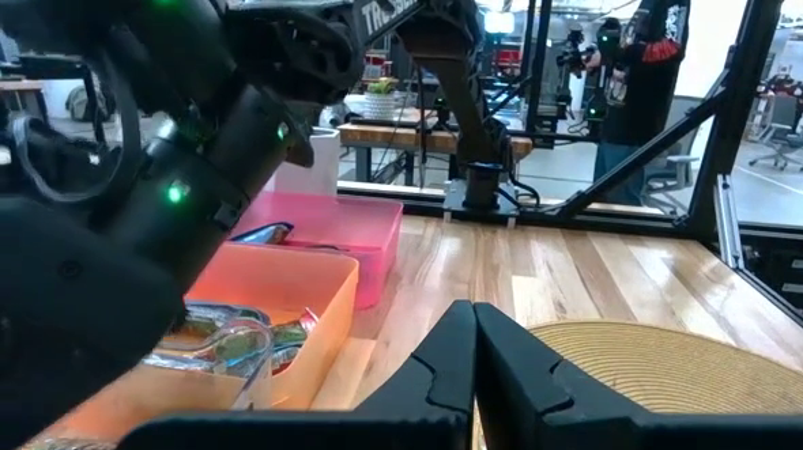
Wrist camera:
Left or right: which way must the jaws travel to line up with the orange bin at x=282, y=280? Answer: left
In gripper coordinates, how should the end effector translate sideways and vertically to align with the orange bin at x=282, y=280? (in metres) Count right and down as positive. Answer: [-0.167, 0.124]
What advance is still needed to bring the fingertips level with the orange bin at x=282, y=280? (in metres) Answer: 0.304
